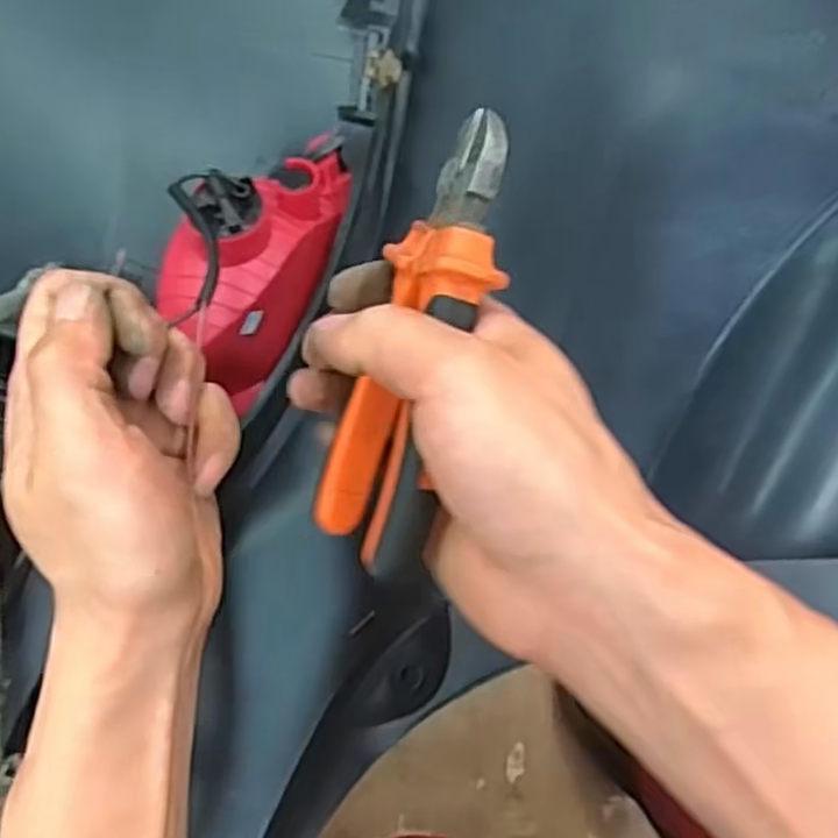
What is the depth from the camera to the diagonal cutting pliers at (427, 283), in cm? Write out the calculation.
Opposite edges: (502, 120), (361, 562)
Physical span across the view: about 15.4 cm
Span in pixels = sqrt((502 - 361)^2 + (562 - 120)^2) = 464 px
Focal length: about 860 px
Distance from the camera = focal length * physical span / span in pixels = 860 * 15.4 / 464 = 28.5 cm
